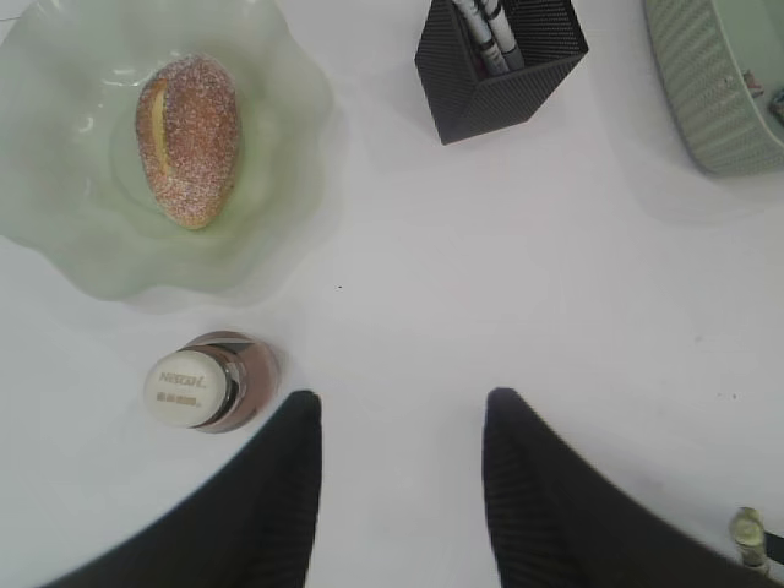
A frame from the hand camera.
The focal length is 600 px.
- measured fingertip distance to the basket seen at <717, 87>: 39.4cm
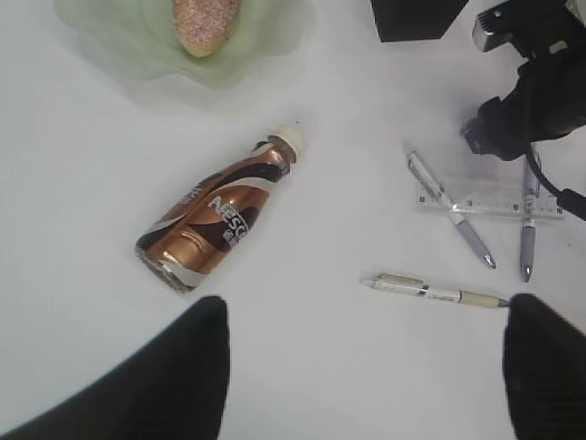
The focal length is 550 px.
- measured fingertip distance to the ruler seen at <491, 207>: 44.8cm
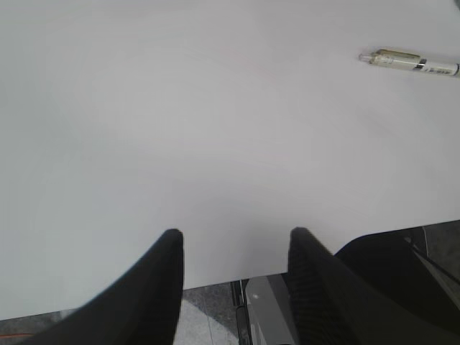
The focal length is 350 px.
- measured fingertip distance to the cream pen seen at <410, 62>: 30.7cm
